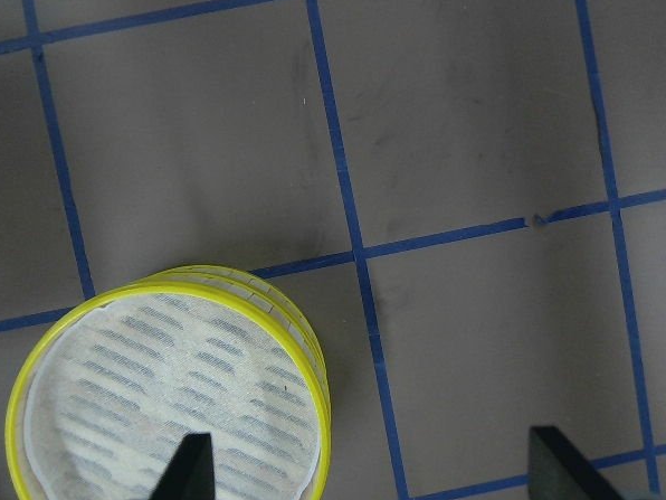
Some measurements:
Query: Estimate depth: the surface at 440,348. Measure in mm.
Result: Roughly 478 millimetres.
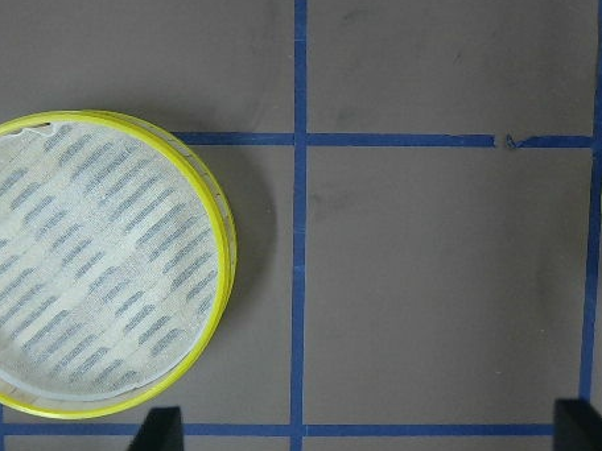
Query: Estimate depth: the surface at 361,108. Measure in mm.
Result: Roughly 475 millimetres.
